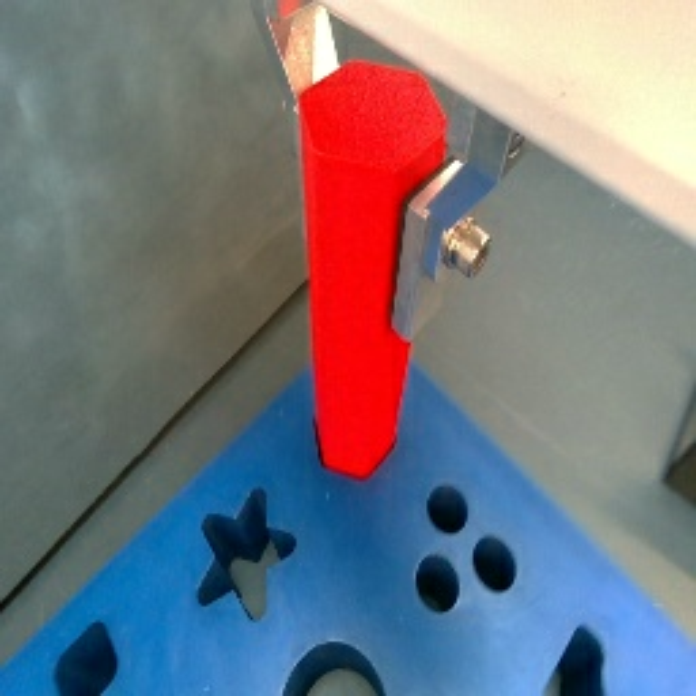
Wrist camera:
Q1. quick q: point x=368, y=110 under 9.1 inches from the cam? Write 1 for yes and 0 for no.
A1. 1

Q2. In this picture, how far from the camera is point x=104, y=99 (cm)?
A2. 26.3 centimetres.

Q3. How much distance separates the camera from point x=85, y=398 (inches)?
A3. 10.0 inches.

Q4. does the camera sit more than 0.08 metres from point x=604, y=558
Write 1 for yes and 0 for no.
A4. 1

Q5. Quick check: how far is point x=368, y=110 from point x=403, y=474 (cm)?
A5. 13.0 centimetres.

